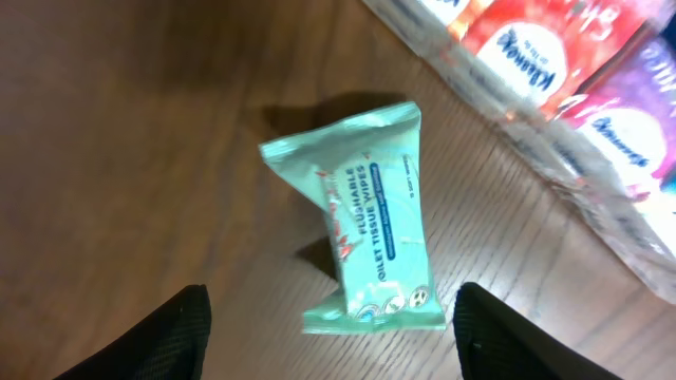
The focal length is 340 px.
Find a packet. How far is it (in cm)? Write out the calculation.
Pixel: (349, 162)
Opposite edges: (339, 122), (364, 333)
Size in pixels = √((364 − 339)² + (333 − 122)²) = 212 px
Actual size ≈ 11.4 cm
Depth = focal length × actual size / size in pixels = 340 × 11.4 / 212 = 18.3 cm
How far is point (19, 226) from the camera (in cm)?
20.9
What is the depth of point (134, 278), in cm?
21.6
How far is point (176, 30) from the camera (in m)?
0.190
